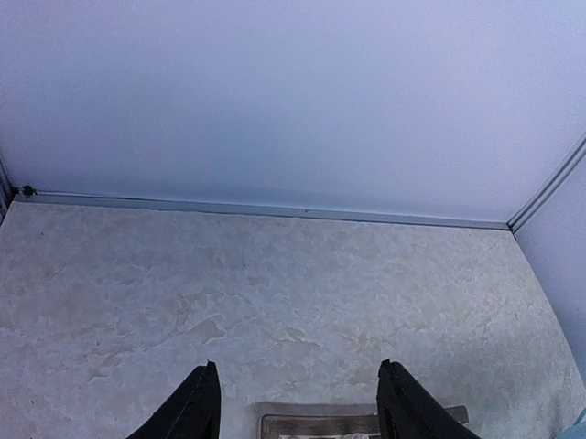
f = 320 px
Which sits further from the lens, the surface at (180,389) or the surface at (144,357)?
the surface at (144,357)
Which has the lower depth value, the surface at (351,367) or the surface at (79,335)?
the surface at (79,335)
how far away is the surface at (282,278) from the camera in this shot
0.453 m
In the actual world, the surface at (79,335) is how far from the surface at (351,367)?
0.343 m
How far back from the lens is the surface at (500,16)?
0.342 m
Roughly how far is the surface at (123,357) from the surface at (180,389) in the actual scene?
0.309 m
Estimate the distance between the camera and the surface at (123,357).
0.312 m
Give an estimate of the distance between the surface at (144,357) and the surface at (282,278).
0.217 m
